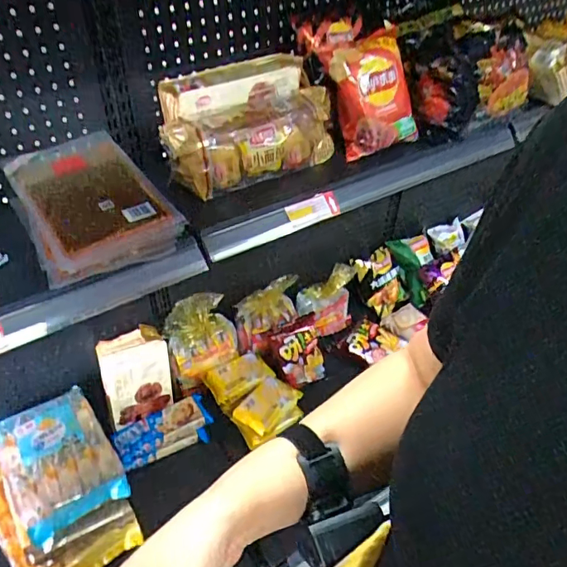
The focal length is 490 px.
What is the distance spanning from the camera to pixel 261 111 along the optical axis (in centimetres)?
79.1

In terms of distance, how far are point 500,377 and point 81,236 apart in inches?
19.89

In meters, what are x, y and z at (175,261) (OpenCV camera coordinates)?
(-0.150, -0.031, 0.673)

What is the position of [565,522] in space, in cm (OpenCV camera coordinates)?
(22.8, 19.4, 40.2)

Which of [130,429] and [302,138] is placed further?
[130,429]

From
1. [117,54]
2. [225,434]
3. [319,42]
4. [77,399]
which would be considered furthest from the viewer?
[225,434]

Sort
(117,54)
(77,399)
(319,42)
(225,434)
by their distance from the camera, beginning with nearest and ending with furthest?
(117,54)
(319,42)
(77,399)
(225,434)

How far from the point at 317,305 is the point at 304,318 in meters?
0.10

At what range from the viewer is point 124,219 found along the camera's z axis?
24.91 inches

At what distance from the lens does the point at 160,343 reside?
1051mm

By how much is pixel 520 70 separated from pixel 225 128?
0.51 meters

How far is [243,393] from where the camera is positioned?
1.09 metres

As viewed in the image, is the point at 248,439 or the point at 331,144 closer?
the point at 331,144

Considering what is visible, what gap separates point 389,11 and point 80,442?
38.84 inches

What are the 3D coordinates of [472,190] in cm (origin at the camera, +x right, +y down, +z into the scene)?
(51.6, -25.3, 138.5)

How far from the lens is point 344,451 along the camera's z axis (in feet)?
1.30

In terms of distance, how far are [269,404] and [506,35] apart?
31.94 inches

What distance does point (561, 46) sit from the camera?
0.92 meters

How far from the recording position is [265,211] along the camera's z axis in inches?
29.42

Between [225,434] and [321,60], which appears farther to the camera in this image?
[225,434]

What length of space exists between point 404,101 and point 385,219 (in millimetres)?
436

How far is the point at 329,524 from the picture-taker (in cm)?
37.2

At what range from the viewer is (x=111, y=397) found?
1032mm
